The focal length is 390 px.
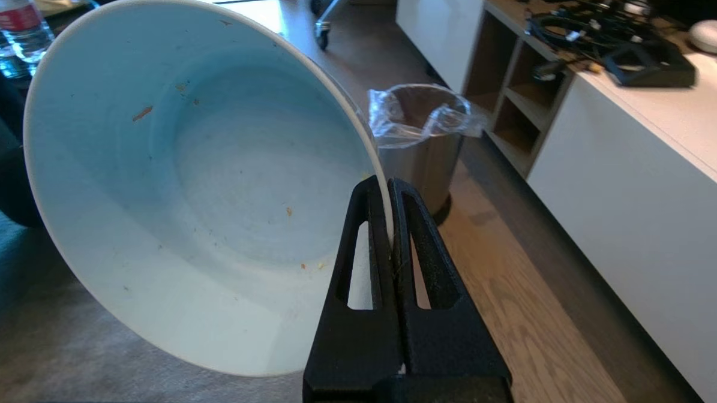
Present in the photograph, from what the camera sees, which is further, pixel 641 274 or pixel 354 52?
pixel 354 52

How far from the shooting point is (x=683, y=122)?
66.5 cm

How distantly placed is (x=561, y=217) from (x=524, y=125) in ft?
1.046

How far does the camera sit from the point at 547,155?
90.1 cm

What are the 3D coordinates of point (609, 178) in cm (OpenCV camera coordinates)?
(47.7, -4.4, 74.0)

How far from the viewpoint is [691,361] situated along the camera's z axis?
649 mm

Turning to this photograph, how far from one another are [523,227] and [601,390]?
1.348 feet

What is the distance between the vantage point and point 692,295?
2.056ft

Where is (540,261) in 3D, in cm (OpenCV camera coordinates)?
(45.2, 15.0, 96.7)

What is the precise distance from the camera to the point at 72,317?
840mm

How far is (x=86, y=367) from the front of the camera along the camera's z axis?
0.768 meters

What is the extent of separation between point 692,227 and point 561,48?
0.434 m

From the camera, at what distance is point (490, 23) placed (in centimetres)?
104.7

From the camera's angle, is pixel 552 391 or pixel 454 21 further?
pixel 454 21

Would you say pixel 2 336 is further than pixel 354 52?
No

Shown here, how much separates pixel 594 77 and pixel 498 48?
15.95 inches

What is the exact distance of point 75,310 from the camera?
851mm
